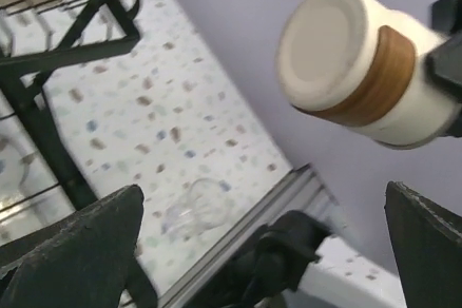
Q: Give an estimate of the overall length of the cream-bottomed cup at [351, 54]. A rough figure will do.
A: 106 mm
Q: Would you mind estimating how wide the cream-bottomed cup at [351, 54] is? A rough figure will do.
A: 62 mm
